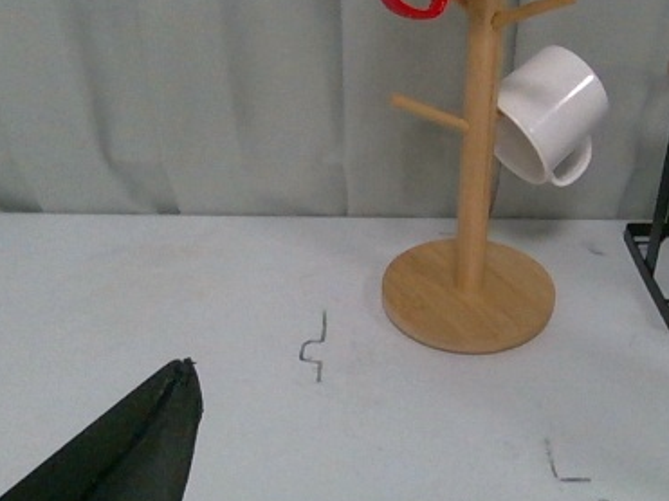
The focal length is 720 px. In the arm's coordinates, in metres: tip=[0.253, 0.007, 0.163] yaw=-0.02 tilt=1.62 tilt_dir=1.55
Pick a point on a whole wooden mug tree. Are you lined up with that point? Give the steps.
Whole wooden mug tree: pixel (469, 134)
Where the gripper would land if lowered vertically: below the image
Offset right in the image ≈ 0.030 m
Offset up in the image ≈ 0.344 m
Image right, in the arm's axes = (cos(yaw), sin(yaw)) = (cos(-0.02), sin(-0.02)) = (1.000, -0.020)
Image up, in the arm's axes = (-sin(yaw), cos(yaw)) = (0.020, 1.000)
Move = offset right * image right + offset up * image up = 0.030 * (1.000, -0.020) + 0.344 * (0.020, 1.000) = (0.037, 0.343) m
Target = tip + move = (0.253, 0.007) + (0.037, 0.343) = (0.290, 0.350) m
Distance to move = sqrt(0.037^2 + 0.343^2) = 0.345 m
Lined up (within 0.02 m)? 0.345 >= 0.02, so no
